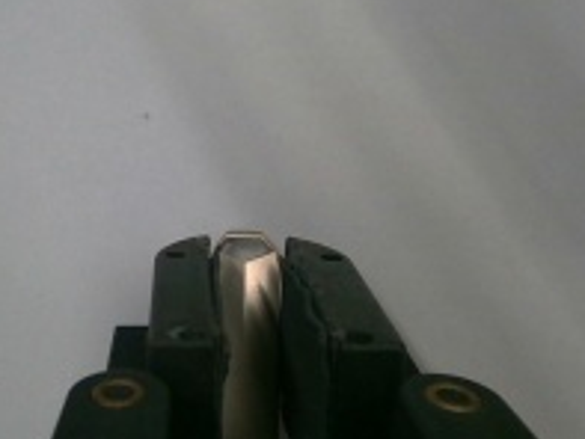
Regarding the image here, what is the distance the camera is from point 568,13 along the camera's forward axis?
147 mm

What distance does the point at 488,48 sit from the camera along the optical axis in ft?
0.46

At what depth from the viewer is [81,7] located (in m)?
0.14

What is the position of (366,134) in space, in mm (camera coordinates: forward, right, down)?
(130, 14, -16)

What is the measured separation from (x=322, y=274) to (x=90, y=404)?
36 mm

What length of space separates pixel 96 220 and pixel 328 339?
0.06m

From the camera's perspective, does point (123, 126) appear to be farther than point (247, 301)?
Yes

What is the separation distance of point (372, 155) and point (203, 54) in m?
0.04

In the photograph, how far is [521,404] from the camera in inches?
4.41

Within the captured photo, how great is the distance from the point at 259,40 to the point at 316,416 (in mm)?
86

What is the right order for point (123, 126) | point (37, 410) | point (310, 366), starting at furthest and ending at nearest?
point (123, 126) → point (37, 410) → point (310, 366)

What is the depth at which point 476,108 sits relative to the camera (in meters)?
0.14

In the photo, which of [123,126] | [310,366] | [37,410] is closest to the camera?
[310,366]

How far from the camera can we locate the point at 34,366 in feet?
0.34

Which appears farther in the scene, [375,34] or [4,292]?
[375,34]

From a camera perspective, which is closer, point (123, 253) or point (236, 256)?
point (236, 256)

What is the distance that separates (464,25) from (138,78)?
0.07 m

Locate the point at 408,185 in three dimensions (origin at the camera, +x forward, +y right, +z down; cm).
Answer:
(12.7, 2.1, -0.6)

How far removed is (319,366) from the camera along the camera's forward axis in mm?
75

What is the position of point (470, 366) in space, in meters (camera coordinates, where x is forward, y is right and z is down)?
(0.114, 0.029, 0.025)

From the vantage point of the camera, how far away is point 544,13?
0.15 meters

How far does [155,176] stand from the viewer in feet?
0.40

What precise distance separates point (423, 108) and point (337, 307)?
66 millimetres
